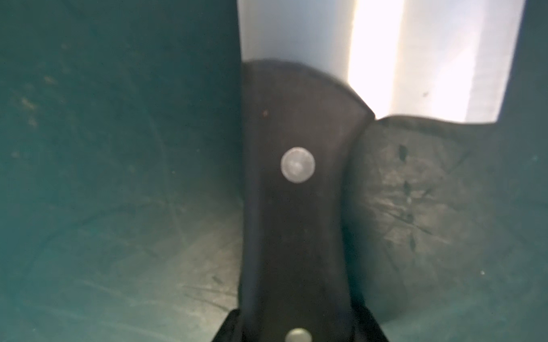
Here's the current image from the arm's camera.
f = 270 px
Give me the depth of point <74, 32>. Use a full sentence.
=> Point <74, 32> has a depth from the camera of 7.6cm.
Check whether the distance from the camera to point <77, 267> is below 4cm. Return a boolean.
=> false
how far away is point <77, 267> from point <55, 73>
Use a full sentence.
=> Point <77, 267> lies at a distance from point <55, 73> of about 5.9cm.
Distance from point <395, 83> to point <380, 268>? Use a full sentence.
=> The segment joining point <380, 268> and point <395, 83> has a length of 5.3cm.
